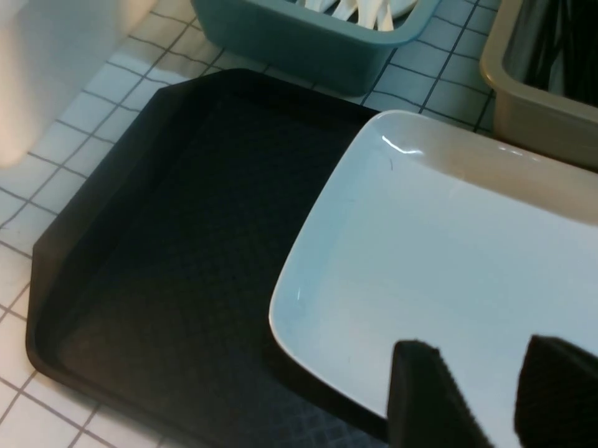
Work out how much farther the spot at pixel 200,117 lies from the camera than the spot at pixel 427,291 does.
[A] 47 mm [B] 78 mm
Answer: B
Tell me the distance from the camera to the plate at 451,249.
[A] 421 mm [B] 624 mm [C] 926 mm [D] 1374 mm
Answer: A
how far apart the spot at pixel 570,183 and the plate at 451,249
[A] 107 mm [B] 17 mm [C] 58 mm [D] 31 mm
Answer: A
